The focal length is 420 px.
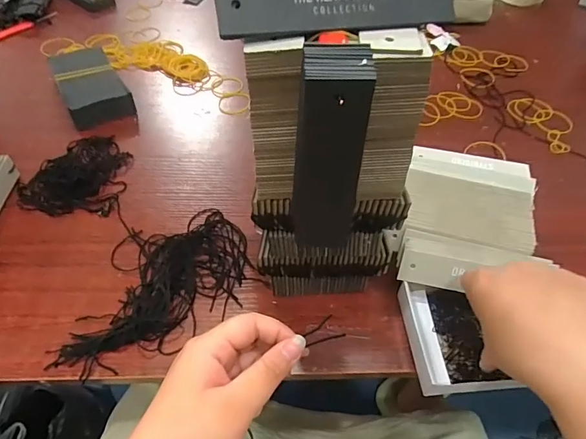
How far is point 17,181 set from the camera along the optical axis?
1.580 ft

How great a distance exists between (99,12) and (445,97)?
1.946 ft

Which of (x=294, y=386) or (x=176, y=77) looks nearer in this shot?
(x=176, y=77)

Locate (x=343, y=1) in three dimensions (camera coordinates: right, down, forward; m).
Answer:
(0.027, -0.115, 0.225)

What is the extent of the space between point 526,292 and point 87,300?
367 mm

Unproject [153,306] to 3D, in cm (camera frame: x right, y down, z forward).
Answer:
(-12.5, 7.8, 38.0)

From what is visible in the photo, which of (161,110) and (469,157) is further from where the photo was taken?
(161,110)

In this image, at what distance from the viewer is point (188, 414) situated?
23.6 cm

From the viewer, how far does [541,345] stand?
0.793 feet

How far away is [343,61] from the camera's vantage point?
19.5 cm

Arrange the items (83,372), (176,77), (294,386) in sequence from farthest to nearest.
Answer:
(294,386)
(176,77)
(83,372)

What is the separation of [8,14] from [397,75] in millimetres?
744

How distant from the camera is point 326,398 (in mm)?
1053

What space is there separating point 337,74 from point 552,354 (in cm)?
19.3

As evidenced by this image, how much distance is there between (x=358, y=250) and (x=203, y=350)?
0.488 ft

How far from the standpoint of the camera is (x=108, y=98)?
1.761 ft

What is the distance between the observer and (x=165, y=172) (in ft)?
1.68

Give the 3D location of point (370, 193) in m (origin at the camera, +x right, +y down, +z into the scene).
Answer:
(0.053, -0.017, 0.291)

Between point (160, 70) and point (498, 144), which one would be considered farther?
point (160, 70)

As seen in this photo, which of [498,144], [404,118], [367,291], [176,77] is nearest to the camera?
[404,118]

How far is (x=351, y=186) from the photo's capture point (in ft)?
0.82

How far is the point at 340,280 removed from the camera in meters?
0.40

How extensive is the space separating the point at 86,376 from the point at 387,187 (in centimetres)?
29.1
